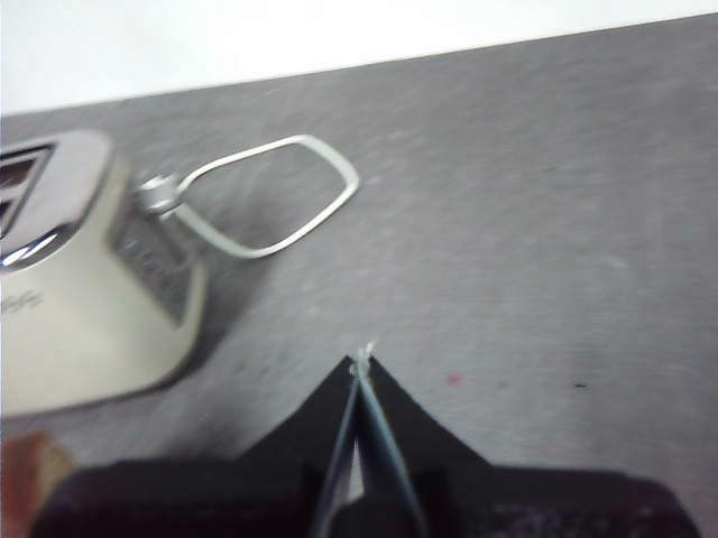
(1) Compared with the spot at pixel (261, 302), is the spot at pixel (500, 128) closer to the camera? Reply YES or NO.
Solution: NO.
(2) As seen in the photo, which lies farther from the camera: the spot at pixel (389, 212) or the spot at pixel (202, 85)?
Solution: Looks like the spot at pixel (202, 85).
(3) Which is further off, the spot at pixel (445, 34) or the spot at pixel (470, 161)?
Solution: Farther: the spot at pixel (445, 34)
